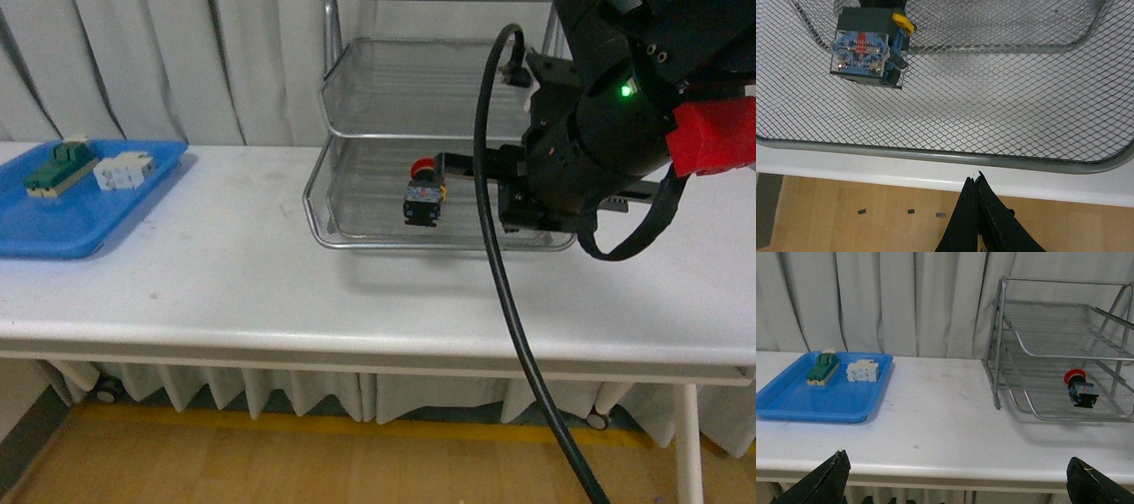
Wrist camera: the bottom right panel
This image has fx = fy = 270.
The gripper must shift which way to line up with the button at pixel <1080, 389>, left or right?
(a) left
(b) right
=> b
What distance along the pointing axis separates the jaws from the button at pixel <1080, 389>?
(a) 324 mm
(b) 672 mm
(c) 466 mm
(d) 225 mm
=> a
